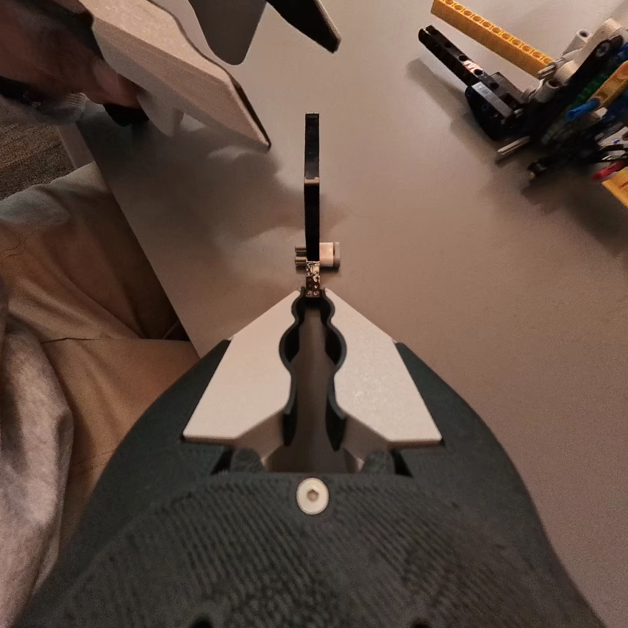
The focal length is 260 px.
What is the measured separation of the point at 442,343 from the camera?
0.484ft

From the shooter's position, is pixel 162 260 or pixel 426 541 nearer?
pixel 426 541

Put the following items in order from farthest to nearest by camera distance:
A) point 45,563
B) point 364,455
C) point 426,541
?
point 45,563 > point 364,455 > point 426,541

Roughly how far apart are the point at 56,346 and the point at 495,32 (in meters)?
0.368

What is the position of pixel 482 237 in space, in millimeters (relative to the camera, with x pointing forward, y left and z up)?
(164, -105, 48)

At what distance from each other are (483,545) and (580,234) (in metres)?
0.201

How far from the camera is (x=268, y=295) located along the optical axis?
15.8 centimetres

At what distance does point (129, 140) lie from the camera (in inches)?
7.56

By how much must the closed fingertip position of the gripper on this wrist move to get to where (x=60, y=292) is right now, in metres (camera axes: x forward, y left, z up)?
(0.058, 0.203, 0.003)

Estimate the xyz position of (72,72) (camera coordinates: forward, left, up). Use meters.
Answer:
(0.132, 0.122, 0.121)

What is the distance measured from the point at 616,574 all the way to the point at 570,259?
155mm

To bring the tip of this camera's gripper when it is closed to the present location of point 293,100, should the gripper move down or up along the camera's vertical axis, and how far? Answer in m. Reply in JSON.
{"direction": "up", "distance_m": 0.147}

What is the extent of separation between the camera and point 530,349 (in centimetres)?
14.5

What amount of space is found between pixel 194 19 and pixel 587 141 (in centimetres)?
30.8

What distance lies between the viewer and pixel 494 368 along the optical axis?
0.143 m

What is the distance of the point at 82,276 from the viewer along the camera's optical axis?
8.70 inches

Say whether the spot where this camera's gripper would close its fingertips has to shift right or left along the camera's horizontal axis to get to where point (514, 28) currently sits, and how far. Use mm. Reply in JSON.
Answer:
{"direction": "right", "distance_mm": 162}

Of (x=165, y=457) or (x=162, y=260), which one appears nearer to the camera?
(x=165, y=457)

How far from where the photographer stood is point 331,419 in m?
0.078

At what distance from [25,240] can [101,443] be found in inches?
7.05

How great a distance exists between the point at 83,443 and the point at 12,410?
0.041 meters

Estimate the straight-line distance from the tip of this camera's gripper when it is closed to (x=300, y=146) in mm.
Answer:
111

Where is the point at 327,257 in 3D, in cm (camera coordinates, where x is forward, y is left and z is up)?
(15.8, -0.8, 3.4)

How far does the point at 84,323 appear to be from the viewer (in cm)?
20.8

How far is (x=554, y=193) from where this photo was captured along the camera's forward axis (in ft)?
0.562

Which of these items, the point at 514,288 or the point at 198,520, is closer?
the point at 198,520

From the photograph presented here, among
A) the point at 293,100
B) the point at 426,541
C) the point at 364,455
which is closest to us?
the point at 426,541
